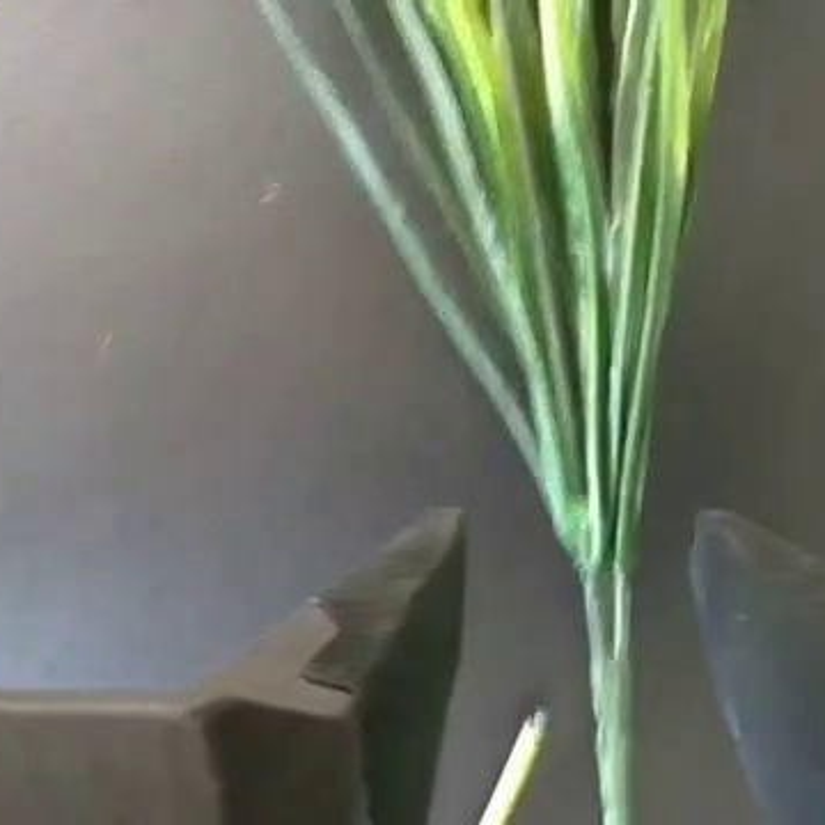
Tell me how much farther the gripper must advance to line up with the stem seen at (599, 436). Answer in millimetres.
20 mm

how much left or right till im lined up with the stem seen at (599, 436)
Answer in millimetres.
right by 3 mm

